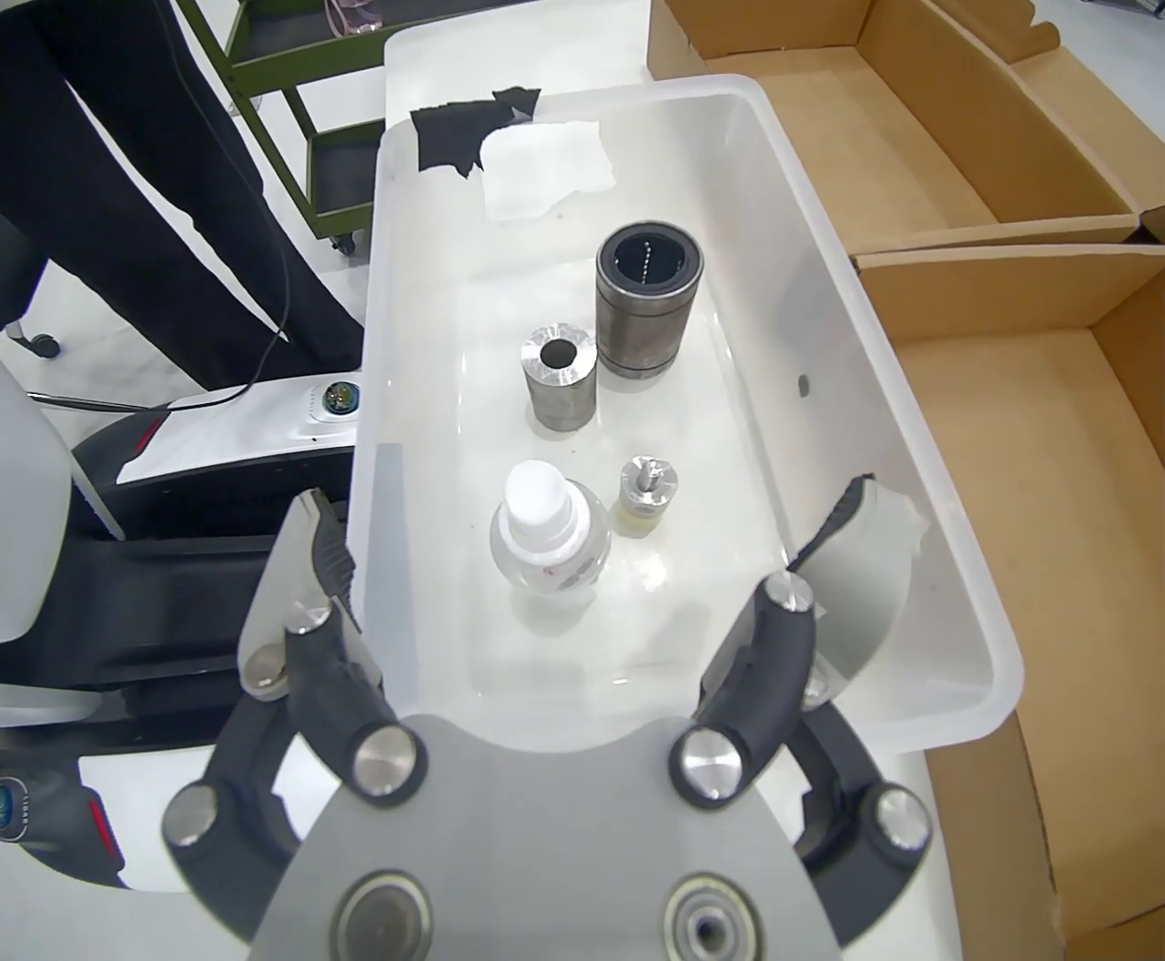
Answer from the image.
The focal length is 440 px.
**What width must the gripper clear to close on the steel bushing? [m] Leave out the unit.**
0.03

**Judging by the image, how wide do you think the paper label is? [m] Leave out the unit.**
0.05

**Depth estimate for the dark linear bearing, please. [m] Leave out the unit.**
0.20

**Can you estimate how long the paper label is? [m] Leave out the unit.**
0.07

